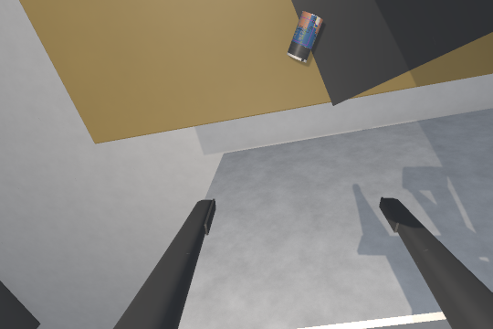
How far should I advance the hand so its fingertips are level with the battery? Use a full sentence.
Only counting the approach direction, the battery is forward of the fingertip plane by 25.7 centimeters.

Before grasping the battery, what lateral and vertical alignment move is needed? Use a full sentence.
Before approaching the battery, the arm must first move 2.9 centimeters right and 4.7 centimeters up.

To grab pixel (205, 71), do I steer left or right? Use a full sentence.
To grasp pixel (205, 71), the jaws have to slide left.

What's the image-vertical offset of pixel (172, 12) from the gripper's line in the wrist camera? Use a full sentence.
The gripper-frame vertical offset from the gripper line to pixel (172, 12) comes out to 7.1 centimeters up.

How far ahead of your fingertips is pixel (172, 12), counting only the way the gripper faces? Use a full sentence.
Along where the gripper points, the separation between its tips and pixel (172, 12) is 28.7 centimeters.

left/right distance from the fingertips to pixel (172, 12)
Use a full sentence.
The side offset from the fingertips to pixel (172, 12) works out to 12.7 centimeters left.

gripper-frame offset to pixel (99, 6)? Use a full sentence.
Seen from the gripper's frame, the fingertips reach pixel (99, 6) by moving 21.2 centimeters left, 7.7 centimeters up and 28.8 centimeters forward.

